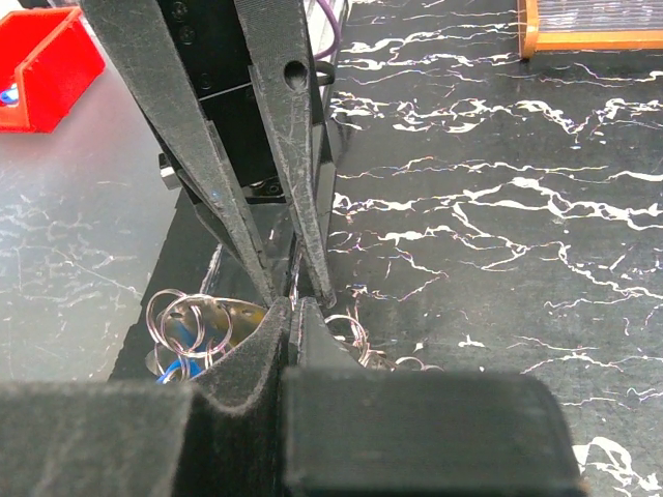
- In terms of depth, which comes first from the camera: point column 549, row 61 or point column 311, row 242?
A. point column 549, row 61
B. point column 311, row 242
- B
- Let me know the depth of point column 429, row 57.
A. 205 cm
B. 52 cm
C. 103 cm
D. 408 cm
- B
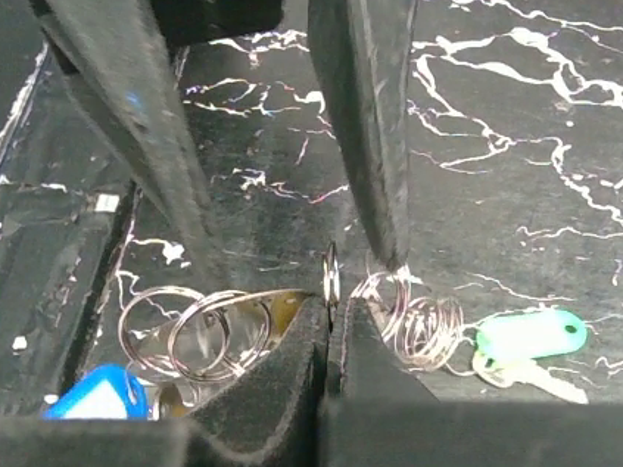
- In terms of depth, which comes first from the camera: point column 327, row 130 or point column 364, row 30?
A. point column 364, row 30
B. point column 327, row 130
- A
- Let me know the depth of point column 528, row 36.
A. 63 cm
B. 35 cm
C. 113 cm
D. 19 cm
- B
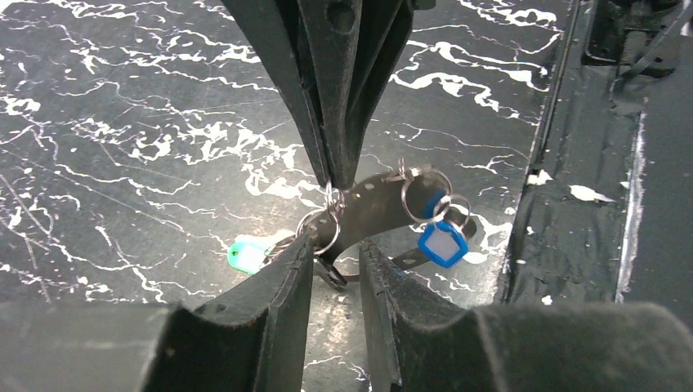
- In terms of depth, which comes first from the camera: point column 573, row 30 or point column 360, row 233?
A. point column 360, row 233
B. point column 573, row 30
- A
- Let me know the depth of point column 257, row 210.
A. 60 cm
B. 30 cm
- B
